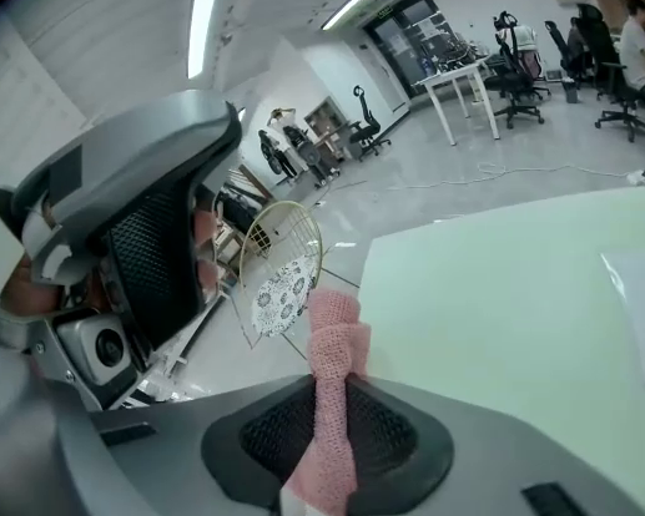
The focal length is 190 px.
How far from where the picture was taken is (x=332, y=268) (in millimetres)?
1557

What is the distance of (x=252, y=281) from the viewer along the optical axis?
2.544m

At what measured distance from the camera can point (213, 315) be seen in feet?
8.829

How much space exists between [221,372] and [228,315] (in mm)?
848

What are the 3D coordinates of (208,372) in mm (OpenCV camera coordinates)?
(-1313, 1252, 1732)

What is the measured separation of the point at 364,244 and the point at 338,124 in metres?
2.957

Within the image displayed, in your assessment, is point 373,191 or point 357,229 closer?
point 357,229

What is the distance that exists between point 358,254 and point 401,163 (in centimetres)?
148.2

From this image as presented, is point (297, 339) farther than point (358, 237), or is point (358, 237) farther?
point (358, 237)

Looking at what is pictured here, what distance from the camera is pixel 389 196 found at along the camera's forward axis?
176.3cm

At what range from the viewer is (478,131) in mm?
1558

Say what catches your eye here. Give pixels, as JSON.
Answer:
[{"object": "pink knitted cloth", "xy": [337, 329]}]

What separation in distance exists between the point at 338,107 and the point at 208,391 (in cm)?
449.6

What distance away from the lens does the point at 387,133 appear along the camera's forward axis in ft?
11.716

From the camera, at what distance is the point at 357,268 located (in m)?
1.359

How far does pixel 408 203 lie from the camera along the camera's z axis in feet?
4.889

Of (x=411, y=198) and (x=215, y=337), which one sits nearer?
(x=411, y=198)

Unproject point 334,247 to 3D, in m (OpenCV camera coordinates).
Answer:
(0.116, -0.100, 1.763)
